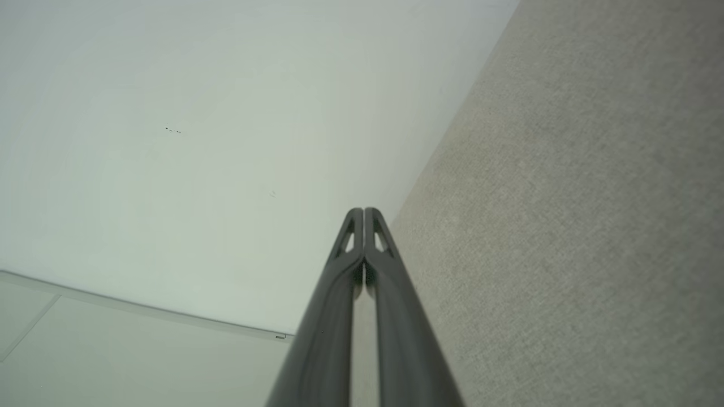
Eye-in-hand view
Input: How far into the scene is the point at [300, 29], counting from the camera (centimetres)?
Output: It's about 51.3 centimetres away.
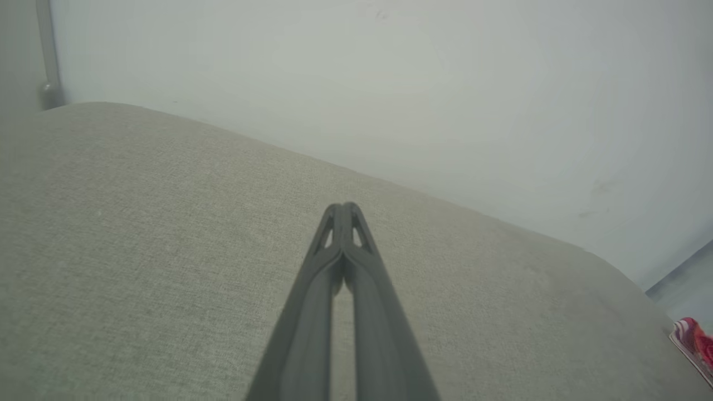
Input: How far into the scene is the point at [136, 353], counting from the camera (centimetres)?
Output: It's about 15.6 centimetres away.
